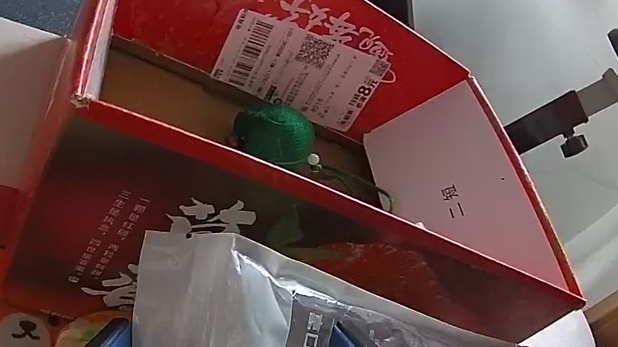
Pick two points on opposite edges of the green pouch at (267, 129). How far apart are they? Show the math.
True size ≈ 5.7 cm
Opposite edges: (235, 117), (313, 146)
Apparent size = √((313 − 235)² + (146 − 117)²) = 83 px
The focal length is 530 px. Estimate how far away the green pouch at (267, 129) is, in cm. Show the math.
Distance from the camera = focal length × true size / apparent size = 530 × 5.7 / 83 = 36.4 cm
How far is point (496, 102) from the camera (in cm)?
110.6
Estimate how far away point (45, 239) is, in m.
0.19
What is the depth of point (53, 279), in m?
0.21
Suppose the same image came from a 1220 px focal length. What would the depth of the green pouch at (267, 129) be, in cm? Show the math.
Distance from the camera = focal length × true size / apparent size = 1220 × 5.7 / 83 = 83.8 cm
